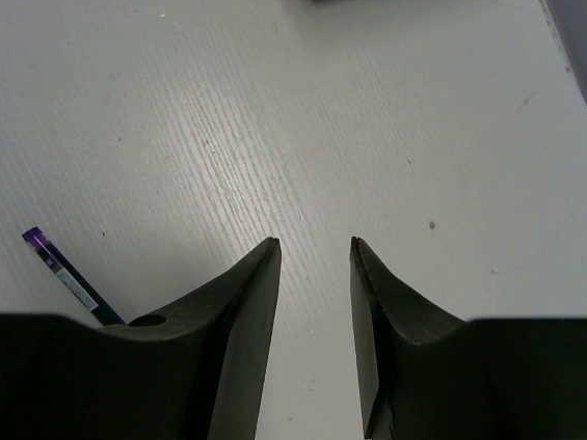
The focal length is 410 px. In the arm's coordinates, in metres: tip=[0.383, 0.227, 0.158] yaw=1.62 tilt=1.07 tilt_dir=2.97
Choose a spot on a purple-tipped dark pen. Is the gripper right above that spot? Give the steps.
Purple-tipped dark pen: at (34, 238)
Where the gripper would land: (246, 253)
Offset right in the image ≈ -0.123 m
Offset up in the image ≈ 0.006 m
Image right, in the arm's axes = (cos(yaw), sin(yaw)) = (cos(1.62), sin(1.62)) = (-0.049, 0.999)
Image up, in the arm's axes = (-sin(yaw), cos(yaw)) = (-0.999, -0.049)
Move = offset right * image right + offset up * image up = -0.123 * (-0.049, 0.999) + 0.006 * (-0.999, -0.049) = (0.000, -0.123) m
Target = tip + move = (0.383, 0.227) + (0.000, -0.123) = (0.383, 0.104) m
Length of the move = sqrt(0.000^2 + (-0.123)^2) = 0.123 m
Lined up (within 0.02 m)? 0.123 >= 0.02, so no
